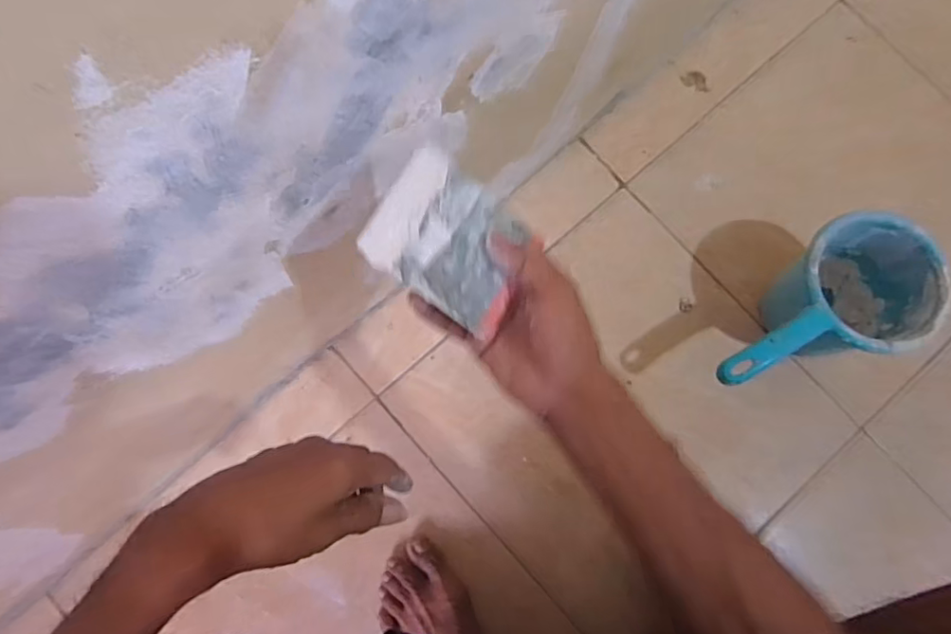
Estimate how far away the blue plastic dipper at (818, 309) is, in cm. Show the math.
Endpoints: (721, 361), (944, 314)
Actual size ≈ 24.3 cm
Size in pixels = √((944 − 721)² + (361 − 314)²) = 228 px
Focal length ≈ 580 px
Distance = focal length × actual size ÷ size in pixels = 580 × 24.3 ÷ 228 = 61.8 cm
